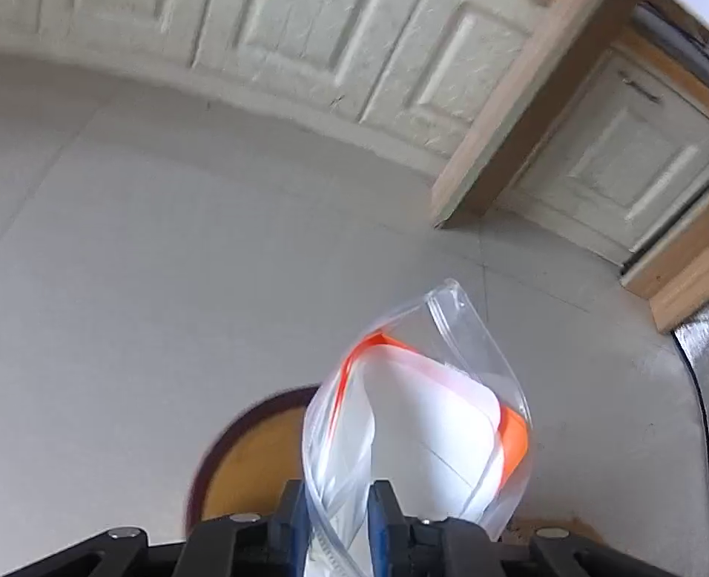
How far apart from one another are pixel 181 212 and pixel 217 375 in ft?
0.953

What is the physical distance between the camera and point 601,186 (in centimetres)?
108.0

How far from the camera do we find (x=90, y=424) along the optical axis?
572 mm

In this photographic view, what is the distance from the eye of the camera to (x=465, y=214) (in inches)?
43.55

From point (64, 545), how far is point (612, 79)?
1102mm

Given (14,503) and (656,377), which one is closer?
(14,503)

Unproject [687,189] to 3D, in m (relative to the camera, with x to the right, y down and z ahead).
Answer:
(0.721, -0.237, 1.040)

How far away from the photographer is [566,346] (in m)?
0.978

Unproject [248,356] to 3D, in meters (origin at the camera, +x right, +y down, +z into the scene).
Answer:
(-0.138, 0.088, 0.711)

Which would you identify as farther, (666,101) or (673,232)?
(673,232)

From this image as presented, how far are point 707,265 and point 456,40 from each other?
0.720 metres

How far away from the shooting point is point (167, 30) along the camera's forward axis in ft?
3.034

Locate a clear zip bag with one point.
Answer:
[414,417]

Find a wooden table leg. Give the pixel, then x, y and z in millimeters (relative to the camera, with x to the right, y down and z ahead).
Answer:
[526, 69], at (280, -365, 831)

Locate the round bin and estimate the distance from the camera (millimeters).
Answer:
[230, 455], 370 millimeters

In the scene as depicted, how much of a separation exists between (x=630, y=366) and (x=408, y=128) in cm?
65.2

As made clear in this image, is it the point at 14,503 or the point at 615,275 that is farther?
the point at 615,275

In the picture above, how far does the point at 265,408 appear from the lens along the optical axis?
1.294 feet

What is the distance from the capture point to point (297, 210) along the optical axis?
3.026 ft

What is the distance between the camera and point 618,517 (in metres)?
0.776
